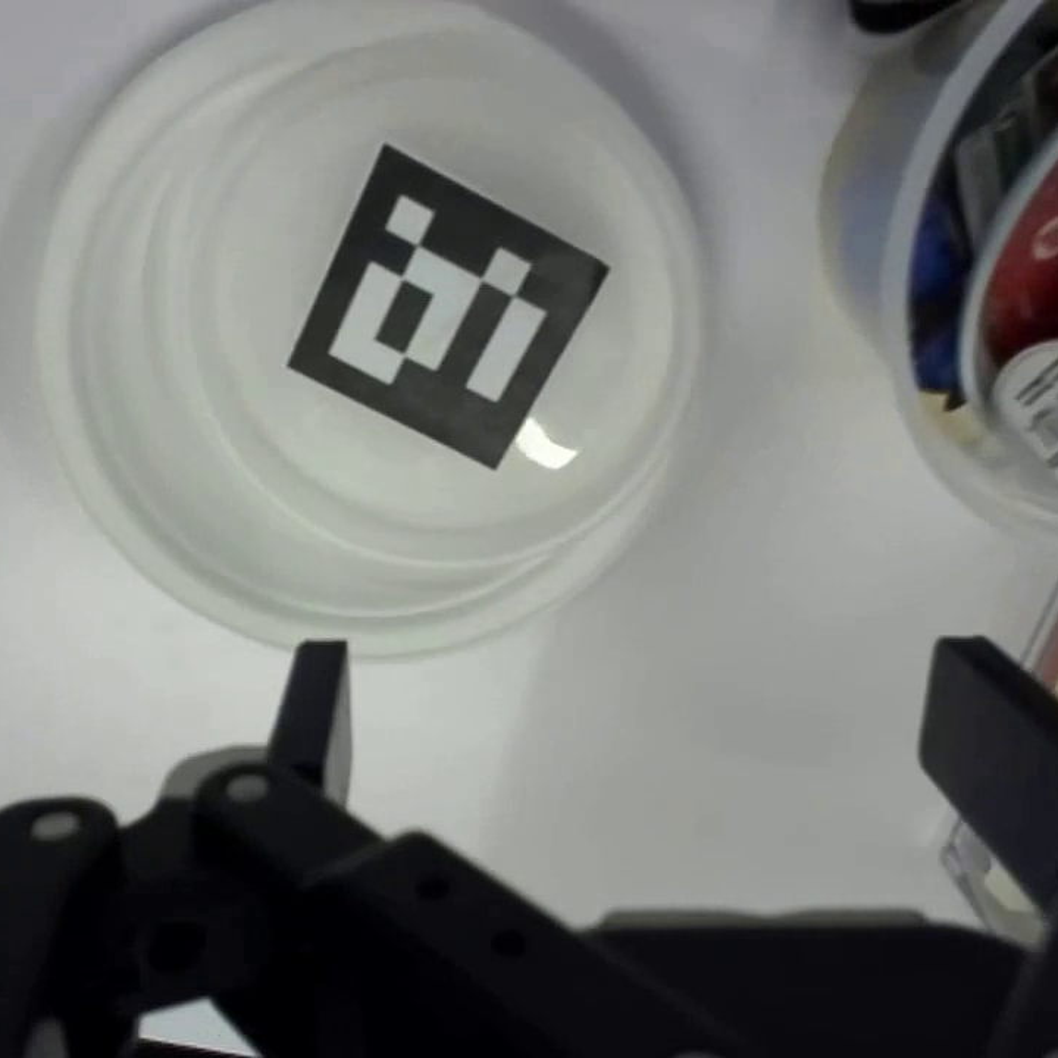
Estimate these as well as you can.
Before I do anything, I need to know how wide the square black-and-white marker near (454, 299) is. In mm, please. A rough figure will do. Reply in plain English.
To grasp the square black-and-white marker near (454, 299), the gripper must open about 55mm.
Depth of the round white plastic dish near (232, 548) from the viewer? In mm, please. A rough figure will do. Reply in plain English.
The round white plastic dish near (232, 548) has a depth from the camera of 264mm.
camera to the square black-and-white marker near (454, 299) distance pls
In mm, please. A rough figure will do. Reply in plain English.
In camera coordinates, the square black-and-white marker near (454, 299) has a depth of 238mm.
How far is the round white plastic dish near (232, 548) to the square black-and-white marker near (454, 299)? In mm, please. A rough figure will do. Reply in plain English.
The direct distance between the round white plastic dish near (232, 548) and the square black-and-white marker near (454, 299) works out to 82mm.
